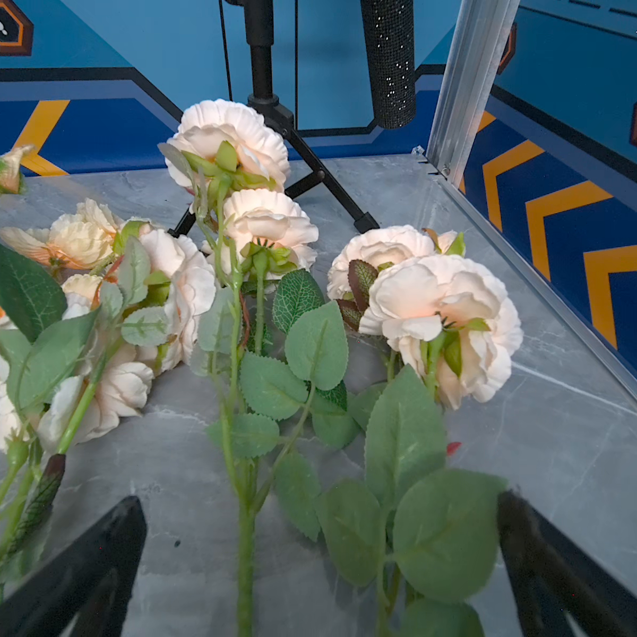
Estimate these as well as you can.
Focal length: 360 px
For alignment with the black microphone at [383, 49], the direction of travel is right.
In the eye-in-hand camera, the up/down gap between the gripper's aim and the black microphone at [383, 49] is 137 millimeters up.
Measured along the approach axis, the fingertips are short of the black microphone at [383, 49] by 293 millimeters.
